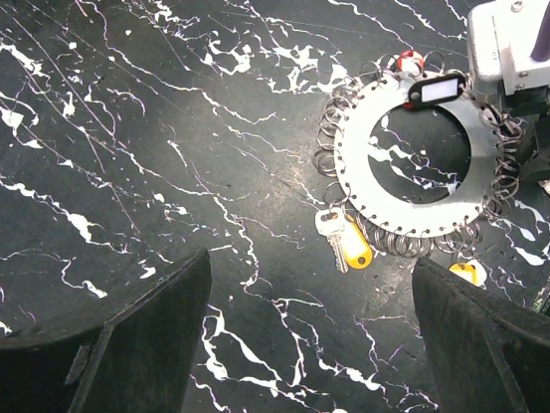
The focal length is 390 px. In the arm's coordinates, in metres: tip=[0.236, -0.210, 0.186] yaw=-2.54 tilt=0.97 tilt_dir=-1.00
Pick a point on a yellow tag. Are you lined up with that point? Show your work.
Yellow tag: at (356, 250)
Spot straight below the gripper: (301, 257)
Offset right in the image ~ 0.046 m
Offset up in the image ~ 0.006 m
Image right, in the arm's axes = (cos(yaw), sin(yaw)) = (cos(-2.54), sin(-2.54)) = (-0.824, -0.566)
Image up, in the arm's axes = (-sin(yaw), cos(yaw)) = (0.566, -0.824)
Move = offset right * image right + offset up * image up = 0.046 * (-0.824, -0.566) + 0.006 * (0.566, -0.824) = (-0.035, -0.031) m
Target = tip + move = (0.236, -0.210) + (-0.035, -0.031) = (0.201, -0.241) m
Distance to move = sqrt((-0.035)**2 + (-0.031)**2) = 0.047 m
Lined up (within 0.02 m)? 0.047 >= 0.02, so no
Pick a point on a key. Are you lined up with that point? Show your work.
Key: at (330, 220)
Spot straight below the gripper: (301, 257)
Offset right in the image ~ 0.025 m
Offset up in the image ~ 0.030 m
Image right, in the arm's axes = (cos(yaw), sin(yaw)) = (cos(-2.54), sin(-2.54)) = (-0.824, -0.566)
Image up, in the arm's axes = (-sin(yaw), cos(yaw)) = (0.566, -0.824)
Move = offset right * image right + offset up * image up = 0.025 * (-0.824, -0.566) + 0.030 * (0.566, -0.824) = (-0.004, -0.039) m
Target = tip + move = (0.236, -0.210) + (-0.004, -0.039) = (0.232, -0.249) m
Distance to move = sqrt((-0.004)**2 + (-0.039)**2) = 0.039 m
Lined up (within 0.02 m)? 0.039 >= 0.02, so no
